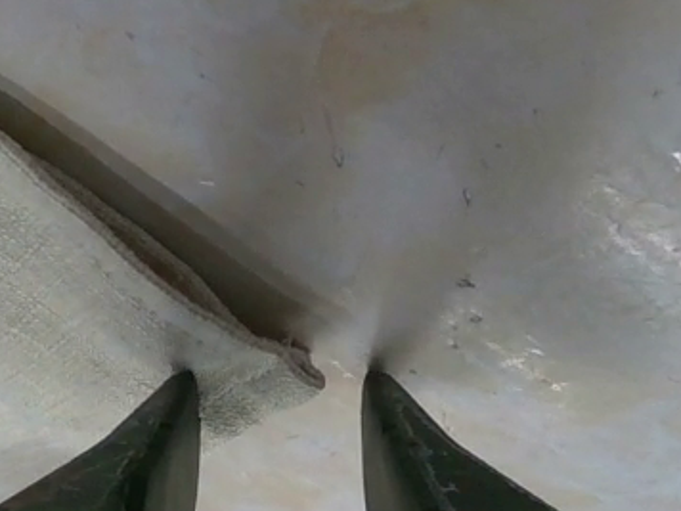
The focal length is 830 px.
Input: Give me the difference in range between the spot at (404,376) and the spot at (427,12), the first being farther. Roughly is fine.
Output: roughly 0.06 m
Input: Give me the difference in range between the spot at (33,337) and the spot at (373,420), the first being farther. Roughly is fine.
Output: roughly 0.03 m
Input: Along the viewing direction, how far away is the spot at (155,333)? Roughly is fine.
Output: roughly 0.14 m
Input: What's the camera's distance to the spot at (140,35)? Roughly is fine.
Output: roughly 0.10 m
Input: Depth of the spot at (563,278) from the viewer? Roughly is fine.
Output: roughly 0.12 m
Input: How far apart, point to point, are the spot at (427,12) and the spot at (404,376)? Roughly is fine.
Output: roughly 0.07 m
